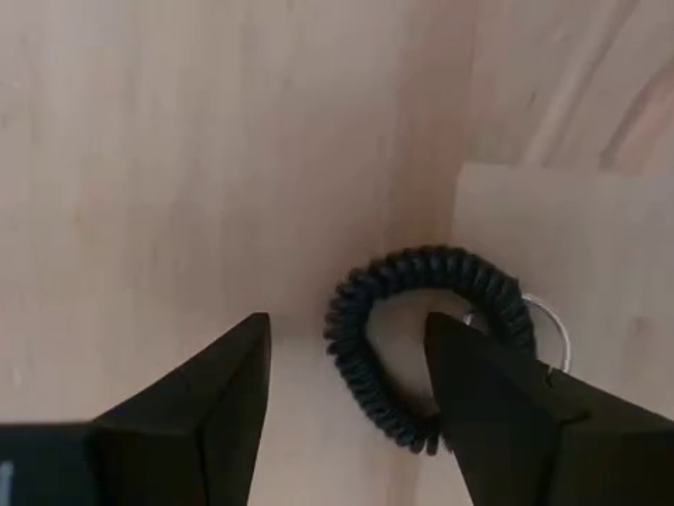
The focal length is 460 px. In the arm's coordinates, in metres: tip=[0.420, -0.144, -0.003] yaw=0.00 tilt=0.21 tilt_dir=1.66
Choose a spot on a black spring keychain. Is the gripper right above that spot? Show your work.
Black spring keychain: pixel (441, 267)
Where the gripper would land: (351, 336)
Error right in the image ≈ 0.019 m
Error up in the image ≈ 0.018 m
Image right, in the arm's axes = (cos(yaw), sin(yaw)) = (cos(0.00), sin(0.00)) = (1.000, 0.000)
Image up, in the arm's axes = (-sin(yaw), cos(yaw)) = (0.000, 1.000)
Move = error right × image right + error up × image up = 0.019 × (1.000, 0.000) + 0.018 × (0.000, 1.000) = (0.019, 0.018) m
New position = tip + move = (0.420, -0.144) + (0.019, 0.018) = (0.439, -0.126) m
Length of the move = √(0.019² + 0.018²) = 0.026 m
Lined up (within 0.02 m)? 0.026 ≥ 0.02, so no
